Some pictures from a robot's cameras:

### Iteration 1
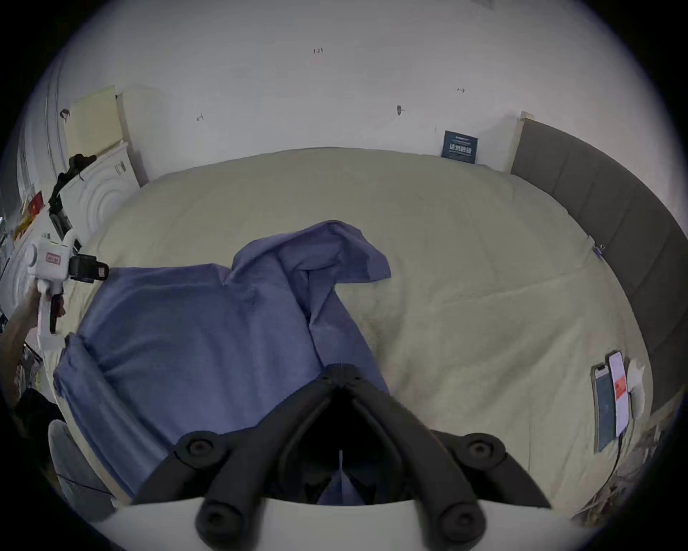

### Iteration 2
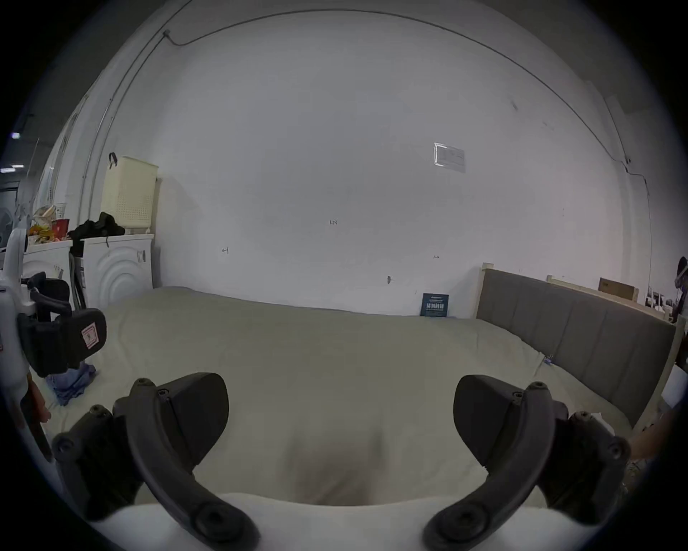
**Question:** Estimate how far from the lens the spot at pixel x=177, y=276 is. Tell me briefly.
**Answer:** 111.3 centimetres.

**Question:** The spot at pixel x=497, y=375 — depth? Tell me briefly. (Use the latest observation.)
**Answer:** Close to 46.6 centimetres.

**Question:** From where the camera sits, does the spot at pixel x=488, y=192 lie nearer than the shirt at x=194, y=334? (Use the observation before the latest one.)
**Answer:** no

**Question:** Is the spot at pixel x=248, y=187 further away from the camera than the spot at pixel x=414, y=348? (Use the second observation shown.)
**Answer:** yes

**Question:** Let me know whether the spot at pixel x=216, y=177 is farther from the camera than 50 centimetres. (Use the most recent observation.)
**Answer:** yes

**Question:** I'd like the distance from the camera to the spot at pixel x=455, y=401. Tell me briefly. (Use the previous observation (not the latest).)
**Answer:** The depth is 14.6 centimetres.

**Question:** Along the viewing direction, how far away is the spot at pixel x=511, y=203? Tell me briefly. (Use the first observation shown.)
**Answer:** Around 40.1 centimetres.

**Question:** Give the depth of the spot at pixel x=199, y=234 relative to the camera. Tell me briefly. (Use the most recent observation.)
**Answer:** The camera is 107.6 centimetres from the spot at pixel x=199, y=234.

